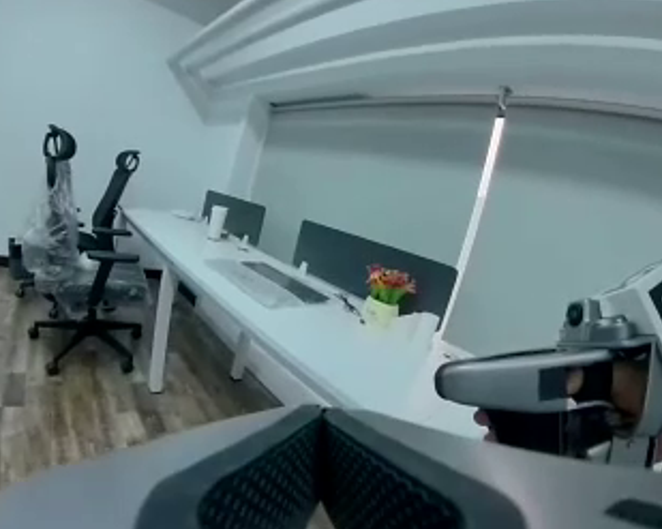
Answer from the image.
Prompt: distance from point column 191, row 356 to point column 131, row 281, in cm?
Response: 63 centimetres

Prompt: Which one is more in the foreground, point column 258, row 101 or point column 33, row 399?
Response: point column 33, row 399

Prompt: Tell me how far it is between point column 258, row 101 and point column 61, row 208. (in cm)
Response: 165 centimetres

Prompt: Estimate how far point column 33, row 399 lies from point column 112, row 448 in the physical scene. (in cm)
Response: 46 centimetres

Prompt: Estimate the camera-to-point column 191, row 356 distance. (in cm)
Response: 189 centimetres

